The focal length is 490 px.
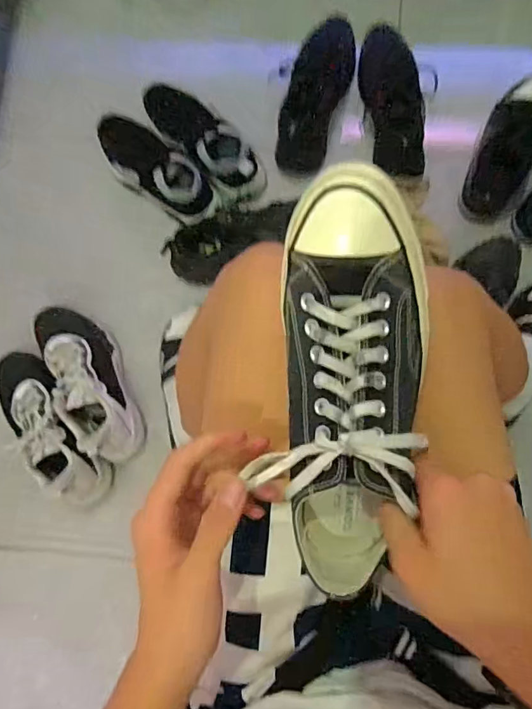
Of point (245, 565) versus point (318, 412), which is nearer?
point (318, 412)

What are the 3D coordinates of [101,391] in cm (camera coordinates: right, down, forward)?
(-27.4, 6.5, 85.2)

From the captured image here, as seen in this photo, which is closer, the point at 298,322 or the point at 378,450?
the point at 378,450

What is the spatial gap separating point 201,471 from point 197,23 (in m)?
1.167

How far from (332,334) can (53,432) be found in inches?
26.67

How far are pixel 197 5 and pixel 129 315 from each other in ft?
2.315

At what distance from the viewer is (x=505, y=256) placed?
838 mm

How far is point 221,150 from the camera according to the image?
35.49 inches

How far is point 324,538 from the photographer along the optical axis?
1.237ft

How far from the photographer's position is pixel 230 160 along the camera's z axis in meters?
0.900

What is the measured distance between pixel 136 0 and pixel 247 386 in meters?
1.101

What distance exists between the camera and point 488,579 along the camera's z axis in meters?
0.272

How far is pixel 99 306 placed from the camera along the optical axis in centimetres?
108.4

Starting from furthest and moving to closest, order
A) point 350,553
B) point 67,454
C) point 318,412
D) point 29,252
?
point 29,252 > point 67,454 > point 350,553 > point 318,412

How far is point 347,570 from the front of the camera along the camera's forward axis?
367mm

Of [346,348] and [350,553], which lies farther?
[350,553]

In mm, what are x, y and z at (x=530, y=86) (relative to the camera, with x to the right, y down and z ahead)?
(487, -491, 870)

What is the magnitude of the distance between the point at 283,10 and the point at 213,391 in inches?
43.15

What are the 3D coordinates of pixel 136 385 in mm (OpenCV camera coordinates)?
(-283, 73, 1115)

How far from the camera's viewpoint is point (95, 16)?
1.132 m

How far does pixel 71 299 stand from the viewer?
1060mm

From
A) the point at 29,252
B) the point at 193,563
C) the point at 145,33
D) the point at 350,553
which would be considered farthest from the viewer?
the point at 145,33

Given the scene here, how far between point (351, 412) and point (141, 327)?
0.881 m
